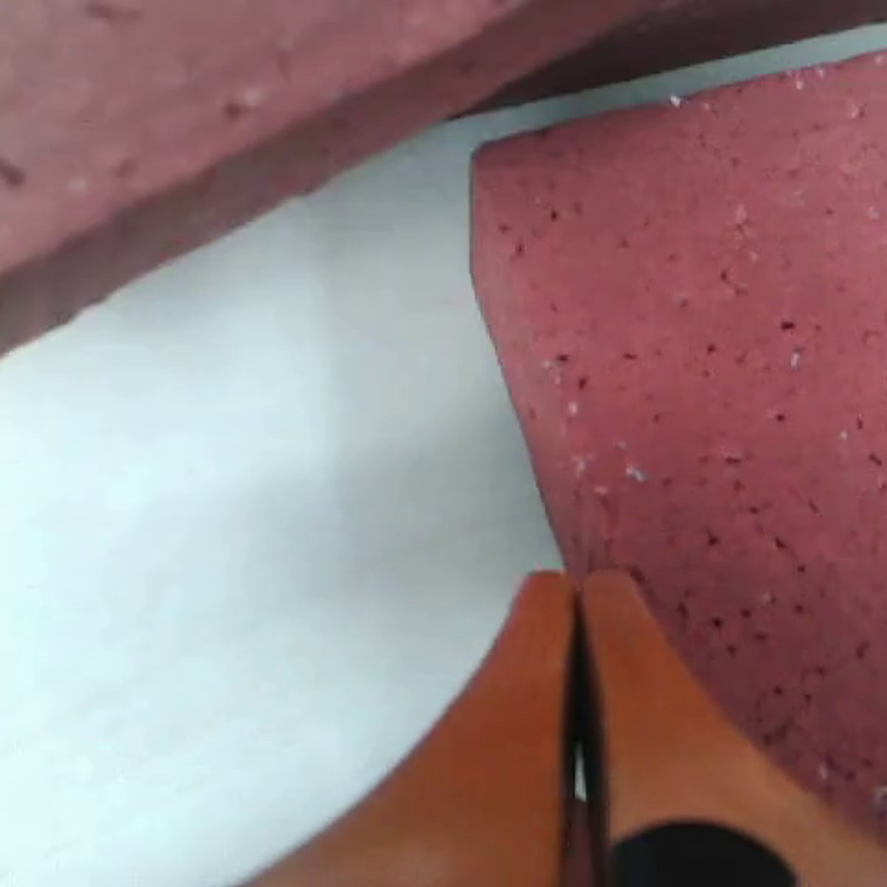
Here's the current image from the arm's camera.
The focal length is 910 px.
Under 0.1 m from my fingertips to the propped dark-red paver at column 823, row 318? Yes or no?
Yes.

